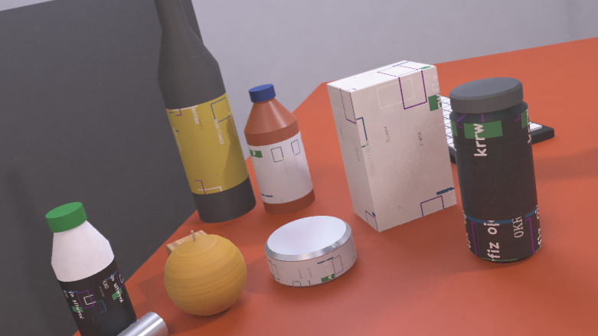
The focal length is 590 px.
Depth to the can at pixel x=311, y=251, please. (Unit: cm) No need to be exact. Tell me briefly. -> It's about 53 cm away.
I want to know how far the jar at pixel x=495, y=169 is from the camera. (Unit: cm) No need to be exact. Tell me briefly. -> 47 cm.
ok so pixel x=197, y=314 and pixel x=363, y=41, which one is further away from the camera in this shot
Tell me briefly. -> Farther: pixel x=363, y=41
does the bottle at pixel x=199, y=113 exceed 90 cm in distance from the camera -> No.
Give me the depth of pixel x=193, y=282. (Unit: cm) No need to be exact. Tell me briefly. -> Around 49 cm.
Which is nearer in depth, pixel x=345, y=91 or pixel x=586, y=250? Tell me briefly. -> Pixel x=586, y=250, I think.
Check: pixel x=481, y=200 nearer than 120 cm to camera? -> Yes.
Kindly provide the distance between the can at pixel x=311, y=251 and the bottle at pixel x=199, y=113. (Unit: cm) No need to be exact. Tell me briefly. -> Close to 24 cm.
